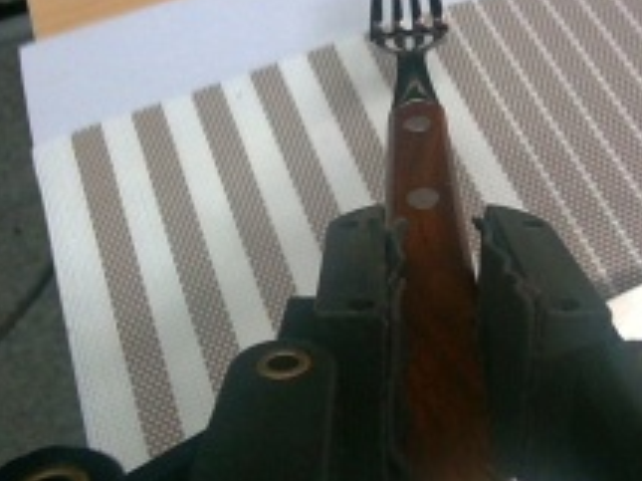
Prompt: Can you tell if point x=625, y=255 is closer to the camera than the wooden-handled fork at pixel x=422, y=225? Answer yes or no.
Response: No.

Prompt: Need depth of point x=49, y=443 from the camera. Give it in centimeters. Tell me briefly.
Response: The camera is separated from point x=49, y=443 by 82.3 cm.

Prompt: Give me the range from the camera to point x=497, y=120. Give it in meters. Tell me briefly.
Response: The z-distance from the camera to point x=497, y=120 is 0.225 m.

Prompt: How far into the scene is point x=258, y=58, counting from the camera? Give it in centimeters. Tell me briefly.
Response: The depth of point x=258, y=58 is 24.8 cm.

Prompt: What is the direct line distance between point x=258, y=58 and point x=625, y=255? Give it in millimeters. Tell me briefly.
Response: The 3D distance between point x=258, y=58 and point x=625, y=255 comes to 149 mm.

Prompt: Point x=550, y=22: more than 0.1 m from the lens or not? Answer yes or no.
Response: Yes.

